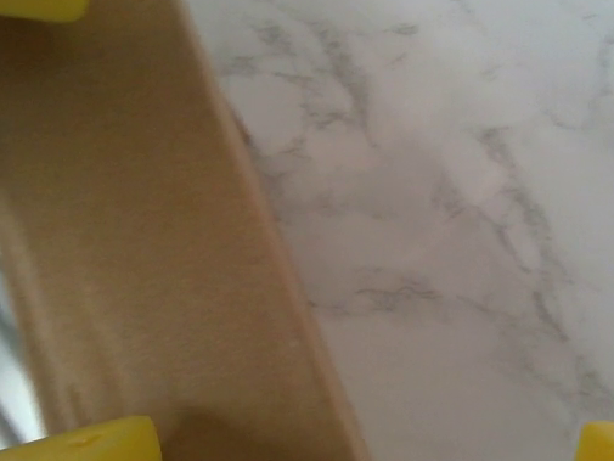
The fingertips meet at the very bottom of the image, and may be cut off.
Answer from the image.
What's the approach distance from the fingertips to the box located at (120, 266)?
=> approximately 2.2cm
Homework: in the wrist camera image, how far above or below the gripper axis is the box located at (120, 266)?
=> up by 2.7cm
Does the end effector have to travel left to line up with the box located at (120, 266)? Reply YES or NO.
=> YES
